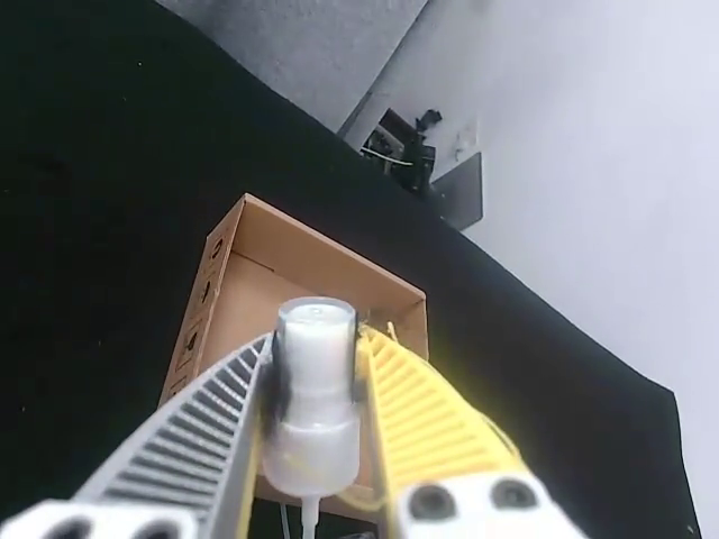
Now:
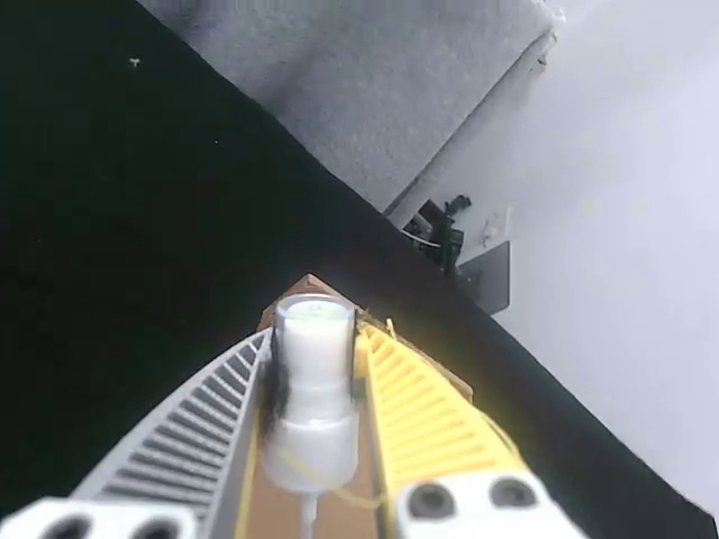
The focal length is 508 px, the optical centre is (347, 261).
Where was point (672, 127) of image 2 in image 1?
[637, 19]
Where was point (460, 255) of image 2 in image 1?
[433, 171]
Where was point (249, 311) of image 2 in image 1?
[195, 239]
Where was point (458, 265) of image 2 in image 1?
[432, 182]
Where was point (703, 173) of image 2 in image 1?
[668, 65]
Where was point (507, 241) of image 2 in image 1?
[478, 153]
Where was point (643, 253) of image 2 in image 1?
[609, 152]
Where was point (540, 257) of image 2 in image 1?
[511, 166]
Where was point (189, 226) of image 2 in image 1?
[121, 157]
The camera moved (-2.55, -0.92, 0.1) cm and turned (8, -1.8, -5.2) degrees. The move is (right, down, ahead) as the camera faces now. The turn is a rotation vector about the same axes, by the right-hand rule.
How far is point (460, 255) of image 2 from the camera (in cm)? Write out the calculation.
Same point in image 1: (433, 171)
Lens distortion: small
With the camera's turn undone = (433, 171) rotated by (-8, 1.8, 5.2) degrees = (453, 251)
Disparity in x = 453 - 460 = -7 px, too small to triangulate
Estimated depth ≈ 184.1 cm
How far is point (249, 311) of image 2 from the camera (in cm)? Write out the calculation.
Same point in image 1: (195, 239)
Lens distortion: small
With the camera's turn undone = (195, 239) rotated by (-8, 1.8, 5.2) degrees = (211, 297)
Disparity in x = 211 - 249 = -38 px
Pixels from centre = 211 - 347 = -136 px
Depth = (focal length × move right - pixels from centre × move ahead) / disparity = (508 × (-2.55) - (-136) × 0.1) / (-38) = (-1295.4 - (-13.6)) / (-38) = -1281.8 / (-38) = 33.7 cm
